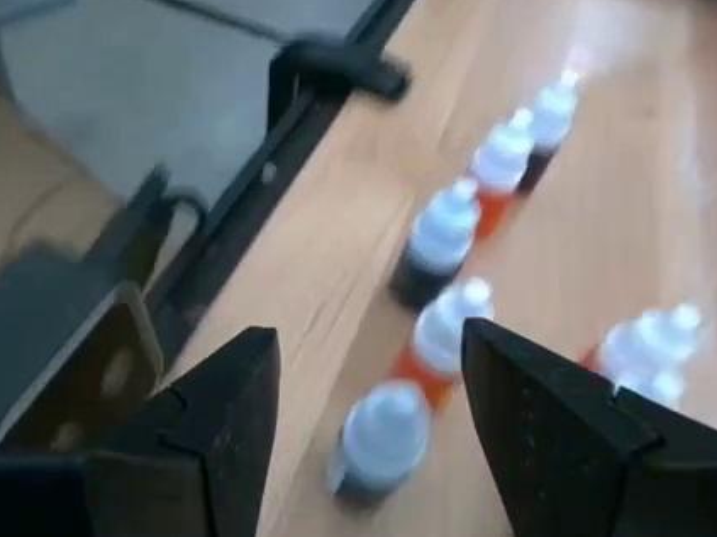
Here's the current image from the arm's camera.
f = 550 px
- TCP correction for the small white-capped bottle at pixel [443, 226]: 2.3 centimeters right, 0.7 centimeters up.
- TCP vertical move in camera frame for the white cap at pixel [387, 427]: Down.
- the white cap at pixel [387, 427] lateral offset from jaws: 0.4 centimeters right.
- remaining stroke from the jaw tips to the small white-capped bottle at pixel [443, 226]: 4.9 centimeters.
